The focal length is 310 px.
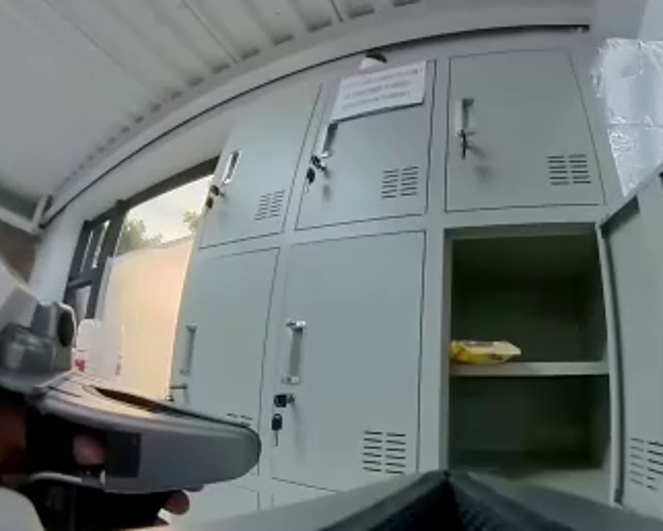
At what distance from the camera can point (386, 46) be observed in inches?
57.86

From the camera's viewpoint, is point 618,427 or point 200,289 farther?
point 200,289

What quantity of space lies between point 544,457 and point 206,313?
80.0 centimetres

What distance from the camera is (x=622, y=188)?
33.9 cm

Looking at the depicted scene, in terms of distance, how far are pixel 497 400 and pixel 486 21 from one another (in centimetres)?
162.0

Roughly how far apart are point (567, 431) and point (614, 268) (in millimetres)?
503

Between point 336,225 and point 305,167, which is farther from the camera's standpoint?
point 305,167

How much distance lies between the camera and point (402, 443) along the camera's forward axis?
0.39m

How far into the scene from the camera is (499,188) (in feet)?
1.46

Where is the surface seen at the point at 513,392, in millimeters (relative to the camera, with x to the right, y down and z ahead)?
(438, 319, 641)

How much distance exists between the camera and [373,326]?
0.47 meters

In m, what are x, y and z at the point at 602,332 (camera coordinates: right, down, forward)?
(0.499, 0.118, 0.425)

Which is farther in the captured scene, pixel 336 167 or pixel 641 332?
pixel 336 167

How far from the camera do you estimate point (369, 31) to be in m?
1.40

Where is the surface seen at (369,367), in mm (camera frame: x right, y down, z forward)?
(51, 151, 452)

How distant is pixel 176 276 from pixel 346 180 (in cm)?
176.6

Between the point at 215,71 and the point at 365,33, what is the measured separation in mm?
1069

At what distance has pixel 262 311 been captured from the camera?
59.7 cm

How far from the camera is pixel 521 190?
424 millimetres

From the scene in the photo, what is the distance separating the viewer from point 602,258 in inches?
12.83

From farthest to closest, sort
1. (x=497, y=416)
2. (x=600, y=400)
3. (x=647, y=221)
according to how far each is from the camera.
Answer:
(x=497, y=416) → (x=600, y=400) → (x=647, y=221)

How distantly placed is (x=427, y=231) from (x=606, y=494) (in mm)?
512

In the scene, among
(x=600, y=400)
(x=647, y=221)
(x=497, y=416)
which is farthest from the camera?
(x=497, y=416)
